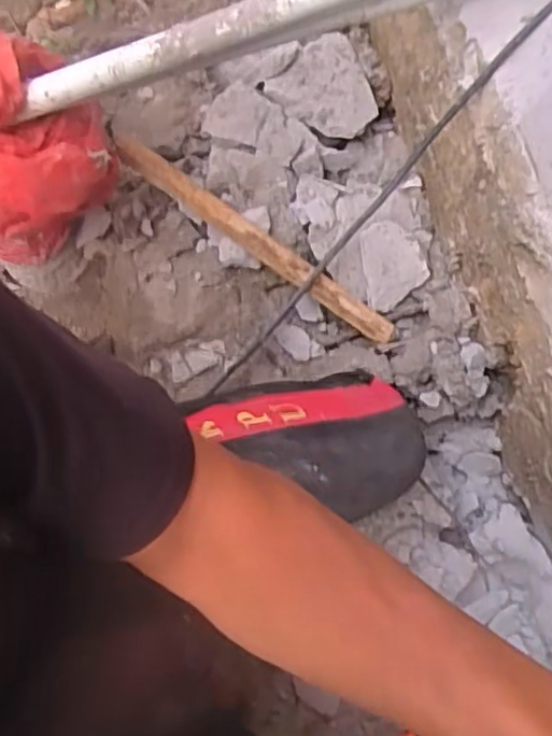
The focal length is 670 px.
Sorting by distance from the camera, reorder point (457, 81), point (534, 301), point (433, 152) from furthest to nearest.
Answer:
point (433, 152) > point (457, 81) > point (534, 301)

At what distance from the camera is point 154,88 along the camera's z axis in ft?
2.938

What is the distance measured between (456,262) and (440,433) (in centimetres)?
21.3

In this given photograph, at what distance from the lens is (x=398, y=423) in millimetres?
662

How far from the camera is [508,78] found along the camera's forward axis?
0.655 metres

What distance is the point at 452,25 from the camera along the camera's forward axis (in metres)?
0.704

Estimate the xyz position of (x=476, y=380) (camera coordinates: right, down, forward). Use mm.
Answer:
(225, 13, 756)

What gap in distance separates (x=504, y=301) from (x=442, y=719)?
0.474 metres

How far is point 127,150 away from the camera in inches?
29.84

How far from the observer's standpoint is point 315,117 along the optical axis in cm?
85.4

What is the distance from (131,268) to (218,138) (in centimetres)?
20.1

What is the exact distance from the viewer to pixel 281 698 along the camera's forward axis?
78.1cm

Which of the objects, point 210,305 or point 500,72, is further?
point 210,305

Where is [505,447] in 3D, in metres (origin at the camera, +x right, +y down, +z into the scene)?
(0.269, 0.092, 0.794)

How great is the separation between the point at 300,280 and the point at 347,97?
0.264 m

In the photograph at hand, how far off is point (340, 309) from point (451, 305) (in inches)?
5.27

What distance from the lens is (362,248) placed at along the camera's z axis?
81.7cm

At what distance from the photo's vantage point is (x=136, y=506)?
1.046ft

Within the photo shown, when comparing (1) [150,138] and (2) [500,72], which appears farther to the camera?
(1) [150,138]

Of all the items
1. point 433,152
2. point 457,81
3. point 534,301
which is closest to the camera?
point 534,301

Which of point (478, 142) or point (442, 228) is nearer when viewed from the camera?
point (478, 142)

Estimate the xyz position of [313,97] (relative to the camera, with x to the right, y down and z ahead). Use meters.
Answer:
(0.048, -0.348, 0.849)

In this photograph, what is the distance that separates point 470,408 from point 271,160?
1.325 feet
